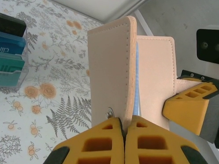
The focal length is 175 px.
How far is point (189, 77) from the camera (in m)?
0.213
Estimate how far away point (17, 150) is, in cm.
29.0
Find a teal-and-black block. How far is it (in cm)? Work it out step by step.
Pixel: (1, 55)
Endpoints: (4, 14), (4, 87)
Size in pixels = 87 − 14 = 73 px
True size ≈ 13.2 cm
Depth = focal length × true size / size in pixels = 175 × 13.2 / 73 = 31.6 cm
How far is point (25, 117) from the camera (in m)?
0.328
